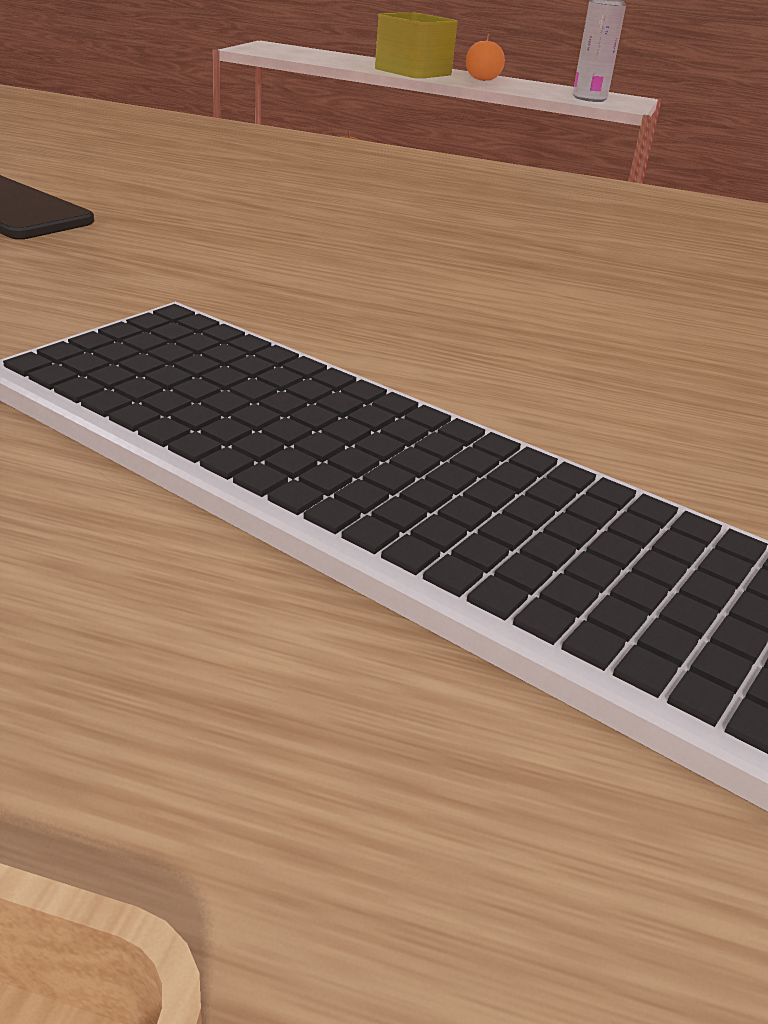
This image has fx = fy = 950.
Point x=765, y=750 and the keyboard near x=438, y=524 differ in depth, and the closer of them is point x=765, y=750.
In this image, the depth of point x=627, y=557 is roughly 36.5 cm.
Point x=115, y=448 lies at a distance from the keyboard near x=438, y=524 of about 14.8 cm.
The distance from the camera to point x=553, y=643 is 32.3 cm.
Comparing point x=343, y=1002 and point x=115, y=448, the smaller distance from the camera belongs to point x=343, y=1002.
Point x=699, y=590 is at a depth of 35.1 cm.
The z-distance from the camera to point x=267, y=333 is 55.5 cm.
